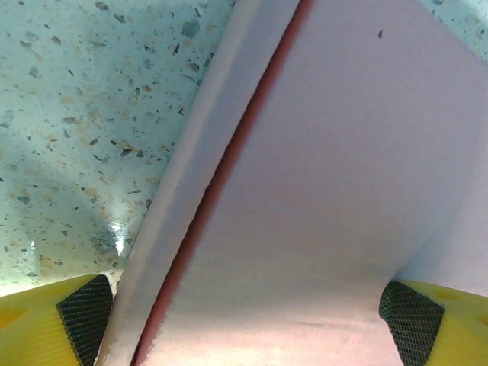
Prompt: The box at x=320, y=191 sits on which side of the fingers, left or right?
Response: right

Prompt: Range to the box at x=320, y=191, in cm? Roughly is fine. Number only.
Response: 10

